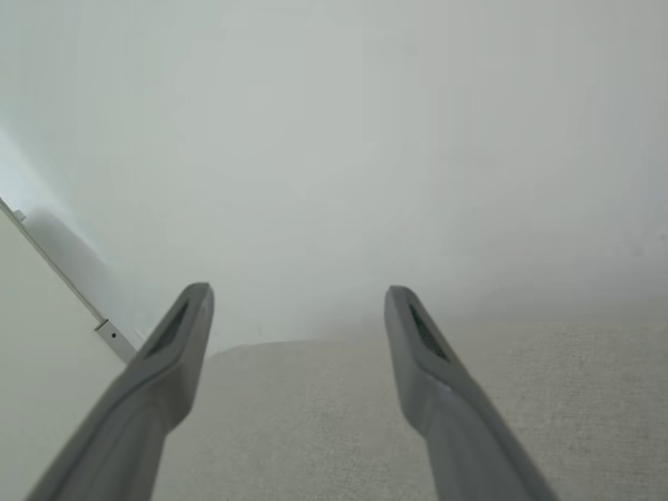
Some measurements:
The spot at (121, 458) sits 0.063 m from the camera.
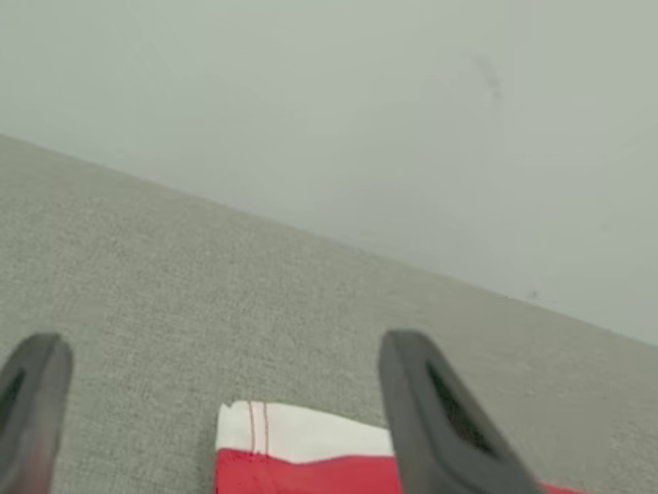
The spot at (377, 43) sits 0.649 m from the camera.
